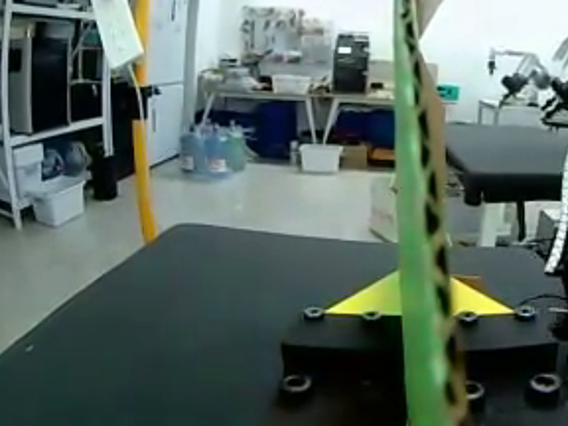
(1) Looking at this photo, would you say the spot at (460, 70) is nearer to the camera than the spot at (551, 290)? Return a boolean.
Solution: False
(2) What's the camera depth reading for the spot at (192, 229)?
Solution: Roughly 2.6 ft.
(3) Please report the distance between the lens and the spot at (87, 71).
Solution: Roughly 11.3 ft.
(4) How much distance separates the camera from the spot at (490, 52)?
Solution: Roughly 13.0 ft.
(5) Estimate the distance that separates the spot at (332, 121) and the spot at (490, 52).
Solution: Roughly 6.5 ft.
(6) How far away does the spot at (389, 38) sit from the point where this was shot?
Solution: Roughly 14.1 ft.
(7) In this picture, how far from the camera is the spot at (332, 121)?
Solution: Roughly 14.1 ft.
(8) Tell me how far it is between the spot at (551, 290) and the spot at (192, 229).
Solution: Roughly 2.0 ft.
